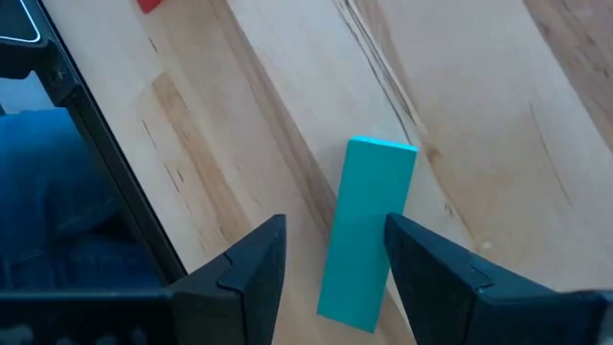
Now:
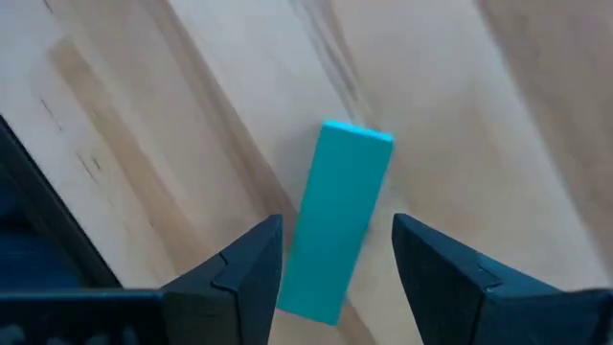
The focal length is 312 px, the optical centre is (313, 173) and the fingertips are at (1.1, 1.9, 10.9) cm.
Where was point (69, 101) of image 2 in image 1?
[163, 122]
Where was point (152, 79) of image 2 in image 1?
[229, 101]
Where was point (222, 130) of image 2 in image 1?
[285, 143]
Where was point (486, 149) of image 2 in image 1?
[547, 167]
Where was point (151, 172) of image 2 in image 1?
[224, 182]
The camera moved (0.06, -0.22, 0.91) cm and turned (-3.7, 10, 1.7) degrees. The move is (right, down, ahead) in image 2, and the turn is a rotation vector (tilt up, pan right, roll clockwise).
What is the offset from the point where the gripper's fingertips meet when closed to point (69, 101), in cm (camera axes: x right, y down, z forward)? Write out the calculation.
Same point in image 1: (163, 122)
Lens distortion: small, but there's too little parallax to triangulate reliably
Depth ≈ 13.0 cm
Right of the camera = (x − centre x) × depth ÷ focal length = (69 − 313) × 13.0 ÷ 312 = -10.2 cm
Down from the camera = (y − centre y) × depth ÷ focal length = (101 − 173) × 13.0 ÷ 312 = -3.0 cm
From the fingertips = (right, down, depth) − fingertips = (-10.2, -3.0, 13.0) − (1.1, 1.9, 10.9) = (-11.3, -4.9, 2.1) cm
Would closing now pinch that exact spot? no
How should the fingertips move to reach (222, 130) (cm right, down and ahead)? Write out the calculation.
Same point in image 1: (285, 143)
Lens distortion: small
Corrected for the turn = (285, 143) rotated by (3.7, -10, -1.7) degrees = (227, 123)
Parallax in y = 123 − 130 = -7 px, too small to triangulate
Depth ≈ 12.2 cm
Right of the camera = (x − centre x) × depth ÷ focal length = (222 − 313) × 12.2 ÷ 312 = -3.6 cm
Down from the camera = (y − centre y) × depth ÷ focal length = (130 − 173) × 12.2 ÷ 312 = -1.7 cm
From the fingertips = (right, down, depth) − fingertips = (-3.6, -1.7, 12.2) − (1.1, 1.9, 10.9) = (-4.7, -3.6, 1.3) cm
Would closing now pinch that exact spot? no
